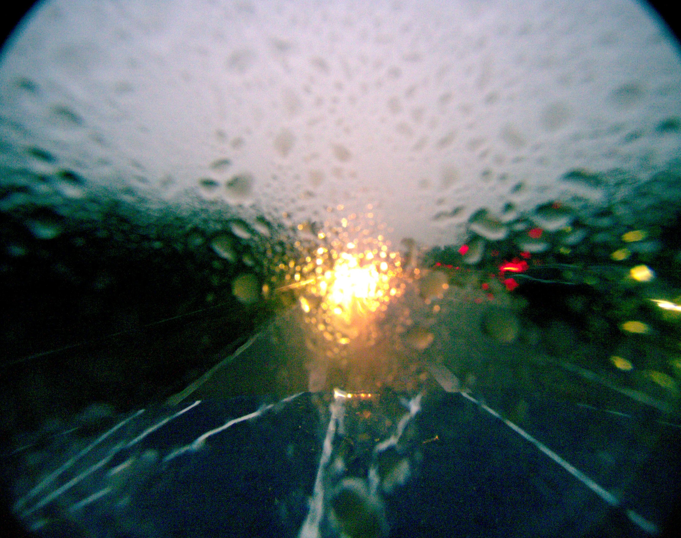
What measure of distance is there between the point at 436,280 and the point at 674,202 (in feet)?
151

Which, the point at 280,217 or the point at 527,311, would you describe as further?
the point at 280,217

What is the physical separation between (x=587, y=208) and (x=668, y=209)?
878cm

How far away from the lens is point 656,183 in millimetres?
33970

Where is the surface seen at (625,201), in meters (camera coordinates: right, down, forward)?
(45.47, -11.25, 38.25)

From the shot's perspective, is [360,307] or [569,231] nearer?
[360,307]

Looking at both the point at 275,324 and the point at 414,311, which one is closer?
the point at 275,324

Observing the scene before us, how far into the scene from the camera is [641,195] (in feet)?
123

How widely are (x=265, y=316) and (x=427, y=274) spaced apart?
2479cm

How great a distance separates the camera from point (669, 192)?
1481 inches

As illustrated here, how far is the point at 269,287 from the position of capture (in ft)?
91.2

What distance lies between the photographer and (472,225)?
6417 centimetres

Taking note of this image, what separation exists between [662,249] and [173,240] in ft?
172

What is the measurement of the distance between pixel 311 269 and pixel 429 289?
140 feet

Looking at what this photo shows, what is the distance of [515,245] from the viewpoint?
55467 mm

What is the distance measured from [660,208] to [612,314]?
45.8 meters

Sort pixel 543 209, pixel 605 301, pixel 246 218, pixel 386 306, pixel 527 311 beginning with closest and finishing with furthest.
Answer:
pixel 605 301, pixel 527 311, pixel 386 306, pixel 246 218, pixel 543 209

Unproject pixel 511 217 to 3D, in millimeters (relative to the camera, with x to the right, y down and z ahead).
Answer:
(46633, -14995, 65833)

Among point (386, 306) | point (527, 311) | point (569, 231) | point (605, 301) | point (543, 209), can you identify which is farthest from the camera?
point (543, 209)

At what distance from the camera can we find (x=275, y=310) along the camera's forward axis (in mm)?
9909

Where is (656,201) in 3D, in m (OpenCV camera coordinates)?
(47.25, -10.51, 35.96)

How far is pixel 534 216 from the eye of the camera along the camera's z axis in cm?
4480

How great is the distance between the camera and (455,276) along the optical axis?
871 inches
